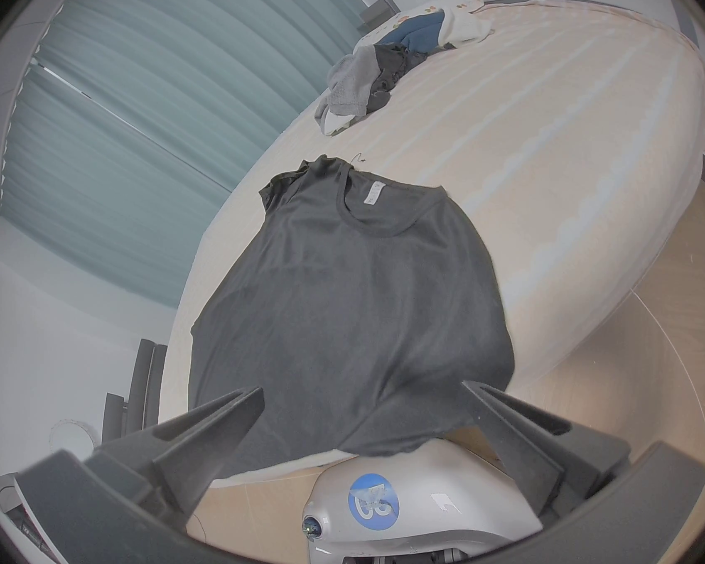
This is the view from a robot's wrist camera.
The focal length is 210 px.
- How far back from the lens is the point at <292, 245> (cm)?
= 32.2
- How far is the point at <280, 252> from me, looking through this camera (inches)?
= 13.4
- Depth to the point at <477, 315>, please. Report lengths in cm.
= 13.1
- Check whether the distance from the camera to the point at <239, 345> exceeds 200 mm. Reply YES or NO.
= YES
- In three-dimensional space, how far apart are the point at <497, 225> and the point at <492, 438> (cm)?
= 14.4
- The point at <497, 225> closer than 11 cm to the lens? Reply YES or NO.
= NO
